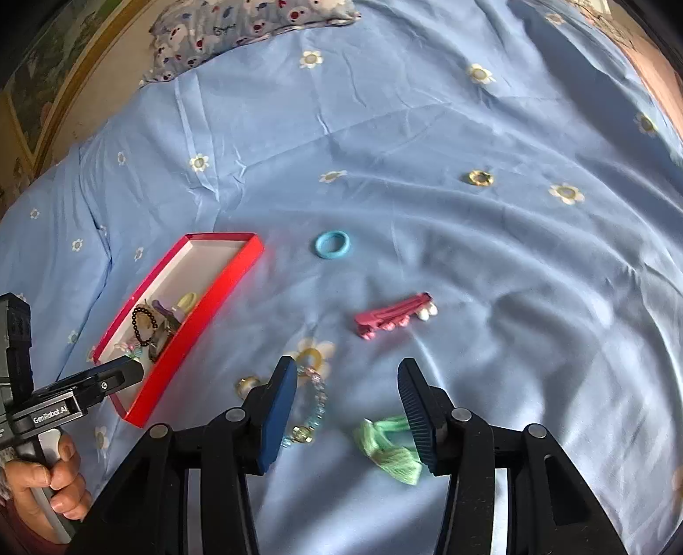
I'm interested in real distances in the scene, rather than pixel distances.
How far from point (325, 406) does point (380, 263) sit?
13.4 cm

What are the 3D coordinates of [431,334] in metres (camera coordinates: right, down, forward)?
(0.063, 0.039, 0.176)

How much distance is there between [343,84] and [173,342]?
1.670ft

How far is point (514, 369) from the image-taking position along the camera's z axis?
132 millimetres

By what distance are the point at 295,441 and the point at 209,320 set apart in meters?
0.194

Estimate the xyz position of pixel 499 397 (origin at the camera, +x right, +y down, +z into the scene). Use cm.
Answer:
(9.0, 6.7, 12.4)

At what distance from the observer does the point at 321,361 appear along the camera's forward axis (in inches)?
7.75

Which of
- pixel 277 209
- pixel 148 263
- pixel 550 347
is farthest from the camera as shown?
pixel 148 263

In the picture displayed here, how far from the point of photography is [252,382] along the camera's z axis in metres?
0.201

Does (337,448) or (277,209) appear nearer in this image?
(337,448)

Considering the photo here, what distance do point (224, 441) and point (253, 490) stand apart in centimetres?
11.2

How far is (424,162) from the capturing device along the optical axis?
0.346 metres

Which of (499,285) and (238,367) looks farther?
(238,367)

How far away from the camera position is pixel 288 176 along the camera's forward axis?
469mm

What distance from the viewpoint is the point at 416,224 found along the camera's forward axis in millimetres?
253

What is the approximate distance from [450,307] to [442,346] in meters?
0.033

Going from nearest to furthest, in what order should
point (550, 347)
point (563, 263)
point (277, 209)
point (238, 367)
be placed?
point (550, 347)
point (563, 263)
point (238, 367)
point (277, 209)

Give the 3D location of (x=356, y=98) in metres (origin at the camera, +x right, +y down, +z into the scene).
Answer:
(0.026, -0.333, 0.422)

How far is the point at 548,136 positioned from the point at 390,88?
0.286 meters

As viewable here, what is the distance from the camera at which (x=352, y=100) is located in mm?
425

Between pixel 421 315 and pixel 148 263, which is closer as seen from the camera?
pixel 421 315

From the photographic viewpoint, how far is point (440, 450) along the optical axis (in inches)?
2.50

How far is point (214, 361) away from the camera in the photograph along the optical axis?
0.775ft
